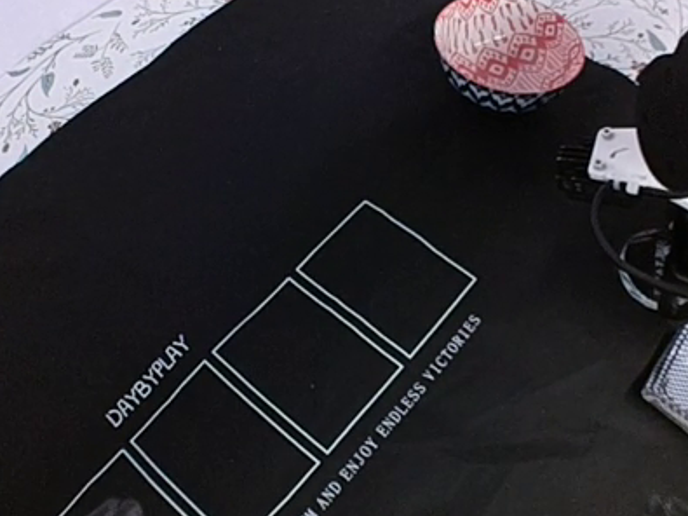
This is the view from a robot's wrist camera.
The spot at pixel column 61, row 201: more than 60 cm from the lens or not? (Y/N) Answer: N
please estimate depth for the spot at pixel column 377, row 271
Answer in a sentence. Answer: The spot at pixel column 377, row 271 is at a depth of 38.6 cm.
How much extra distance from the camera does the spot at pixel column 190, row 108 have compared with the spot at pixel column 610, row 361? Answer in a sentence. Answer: The range offset of the spot at pixel column 190, row 108 beyond the spot at pixel column 610, row 361 is 11.0 cm.
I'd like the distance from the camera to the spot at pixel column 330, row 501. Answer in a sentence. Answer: The z-distance from the camera to the spot at pixel column 330, row 501 is 31.9 cm.
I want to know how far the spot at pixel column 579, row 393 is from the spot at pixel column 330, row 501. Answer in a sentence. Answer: In the real scene, the spot at pixel column 579, row 393 and the spot at pixel column 330, row 501 are separated by 16.4 cm, point to point.
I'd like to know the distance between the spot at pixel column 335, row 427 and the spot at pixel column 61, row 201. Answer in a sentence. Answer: A straight line from the spot at pixel column 335, row 427 to the spot at pixel column 61, row 201 would be 26.7 cm long.
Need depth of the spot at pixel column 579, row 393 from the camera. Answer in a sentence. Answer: The estimated depth of the spot at pixel column 579, row 393 from the camera is 34.0 cm.
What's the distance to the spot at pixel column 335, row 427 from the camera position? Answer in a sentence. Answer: The depth of the spot at pixel column 335, row 427 is 33.8 cm.
